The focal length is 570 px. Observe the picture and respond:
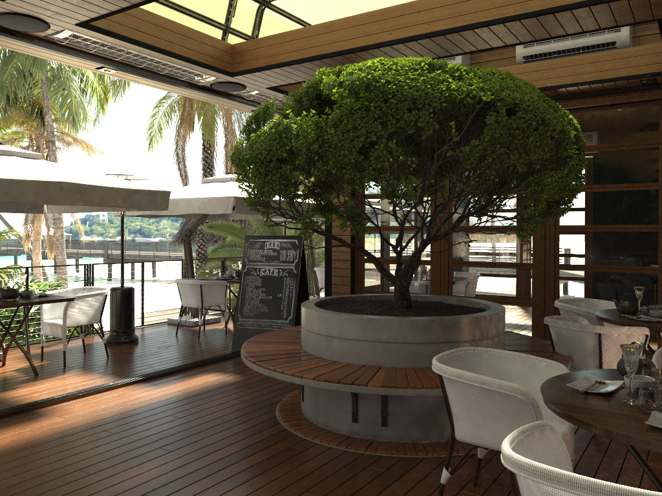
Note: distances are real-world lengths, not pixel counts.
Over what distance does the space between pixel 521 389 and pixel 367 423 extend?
5.28ft

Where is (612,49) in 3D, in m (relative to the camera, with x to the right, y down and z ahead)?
(2.97, -1.98, 6.05)

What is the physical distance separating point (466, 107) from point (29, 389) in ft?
14.8

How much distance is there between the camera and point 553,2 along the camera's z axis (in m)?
4.00

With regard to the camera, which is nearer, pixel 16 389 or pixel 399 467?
pixel 399 467

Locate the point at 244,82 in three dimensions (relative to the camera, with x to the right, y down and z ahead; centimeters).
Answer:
(-89, -160, 594)

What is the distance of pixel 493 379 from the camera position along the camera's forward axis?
2.60 m

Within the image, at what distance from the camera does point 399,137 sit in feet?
10.8

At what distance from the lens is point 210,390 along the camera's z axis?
517cm

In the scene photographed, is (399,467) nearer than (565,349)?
Yes

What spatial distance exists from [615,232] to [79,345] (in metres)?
6.51

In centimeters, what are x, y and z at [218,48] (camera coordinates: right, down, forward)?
(-108, -181, 550)

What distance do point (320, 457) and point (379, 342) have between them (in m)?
0.83

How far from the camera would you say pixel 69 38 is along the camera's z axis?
4.68 meters

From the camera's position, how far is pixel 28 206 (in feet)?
23.8

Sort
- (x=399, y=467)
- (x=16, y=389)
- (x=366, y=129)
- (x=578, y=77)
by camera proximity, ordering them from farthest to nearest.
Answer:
(x=578, y=77) → (x=16, y=389) → (x=399, y=467) → (x=366, y=129)

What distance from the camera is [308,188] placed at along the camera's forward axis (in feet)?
18.0

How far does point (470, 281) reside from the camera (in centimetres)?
725

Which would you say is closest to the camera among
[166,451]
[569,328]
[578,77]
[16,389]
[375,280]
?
[166,451]

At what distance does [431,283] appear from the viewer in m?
7.52

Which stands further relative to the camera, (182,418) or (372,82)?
(182,418)

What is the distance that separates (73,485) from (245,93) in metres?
4.36

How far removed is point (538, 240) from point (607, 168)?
1095mm
